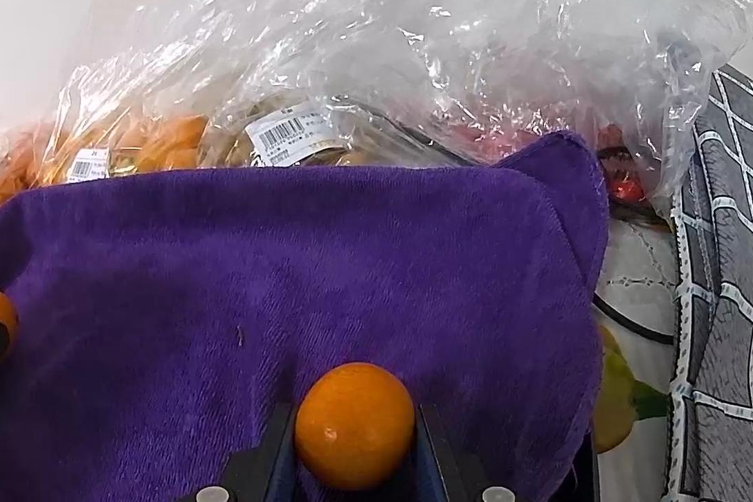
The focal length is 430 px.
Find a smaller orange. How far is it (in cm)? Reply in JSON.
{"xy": [354, 426], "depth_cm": 10.3}
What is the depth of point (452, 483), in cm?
8.1
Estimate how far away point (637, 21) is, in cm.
12.0
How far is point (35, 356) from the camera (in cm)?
16.9
